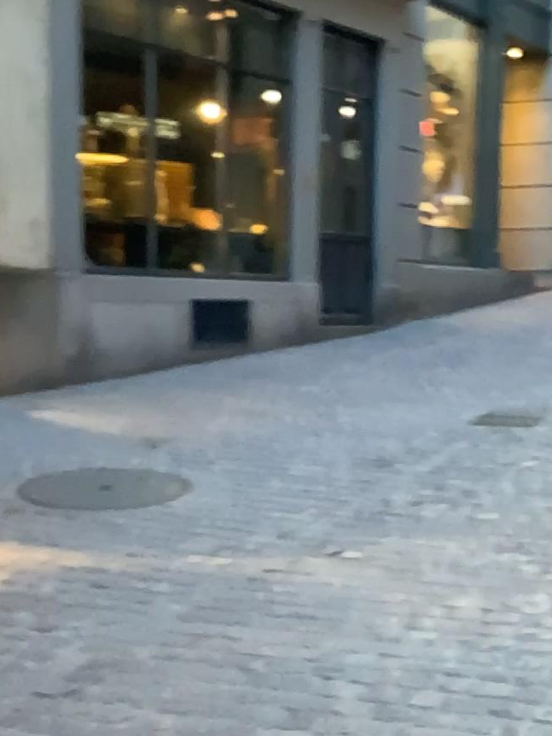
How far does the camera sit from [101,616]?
3897 millimetres

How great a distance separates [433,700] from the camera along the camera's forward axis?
124 inches

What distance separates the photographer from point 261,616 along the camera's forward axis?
383 centimetres

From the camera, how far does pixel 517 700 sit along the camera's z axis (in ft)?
10.2
